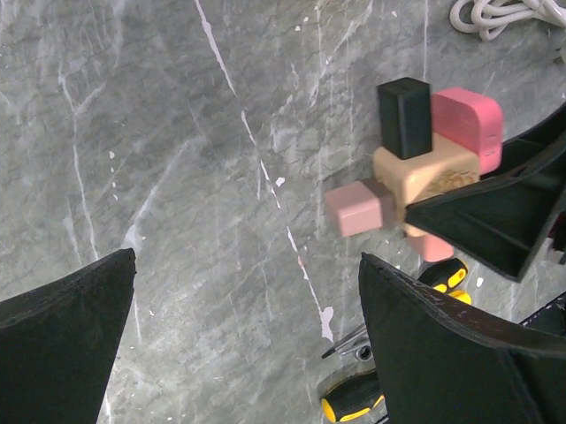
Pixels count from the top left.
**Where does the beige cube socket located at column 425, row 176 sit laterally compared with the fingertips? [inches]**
4.6 inches to the right

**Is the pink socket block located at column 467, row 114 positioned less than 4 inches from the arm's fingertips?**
nope

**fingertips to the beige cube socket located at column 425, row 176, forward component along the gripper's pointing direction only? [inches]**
4.1 inches

